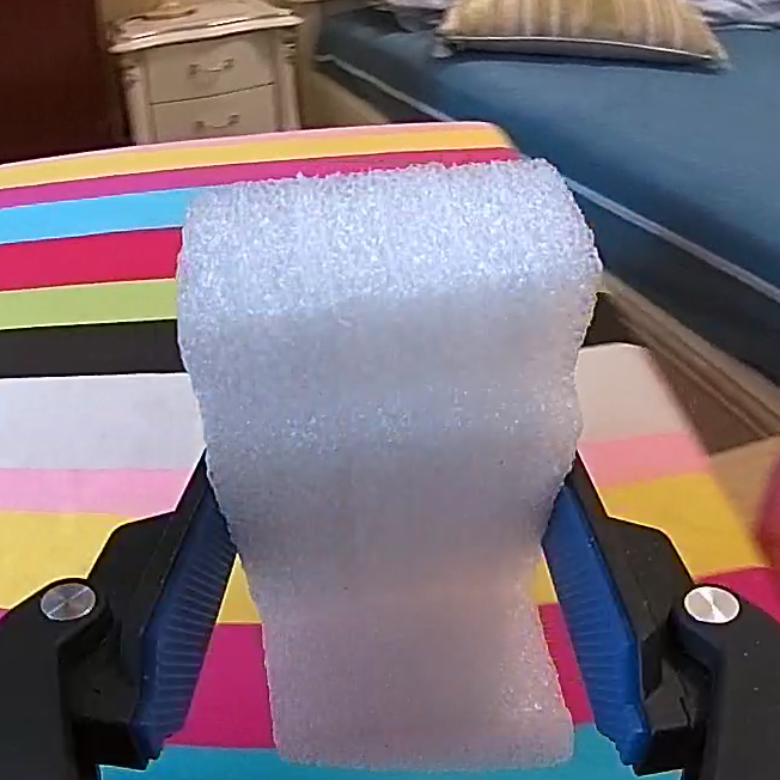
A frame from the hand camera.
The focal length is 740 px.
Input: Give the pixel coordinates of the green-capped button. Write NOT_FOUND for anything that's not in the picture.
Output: NOT_FOUND
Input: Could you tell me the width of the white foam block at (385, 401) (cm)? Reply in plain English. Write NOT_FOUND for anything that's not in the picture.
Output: 5.1 cm, roughly.
